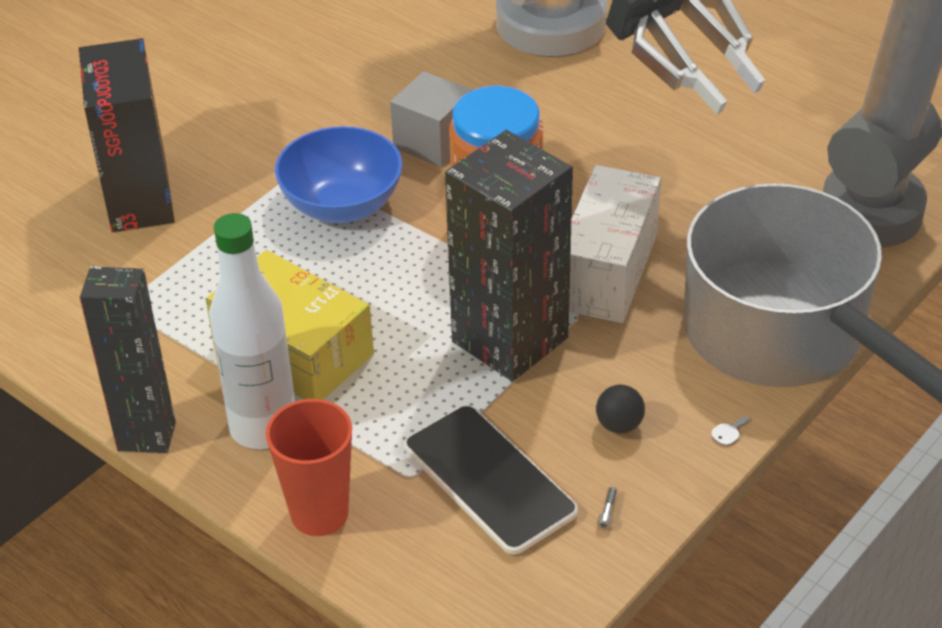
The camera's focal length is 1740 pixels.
* **more distant: the bowl at column 339, row 173 or the ball at column 620, row 408:** The bowl.
* **lens-to-cube at column 425, row 118 distance:** 174 cm.
* **camera-nearest of the box at column 129, row 358 and the spot at column 577, row 182:** The box at column 129, row 358.
* **estimated depth of the spot at column 876, row 242:** 154 cm.
* **more distant of the spot at column 876, row 359 / the spot at column 657, row 17:** The spot at column 876, row 359.
* **depth to the spot at column 537, row 467:** 147 cm.
* **the spot at column 902, row 3 distance from viewpoint:** 151 cm.
* **camera depth of the spot at column 413, row 204:** 174 cm.
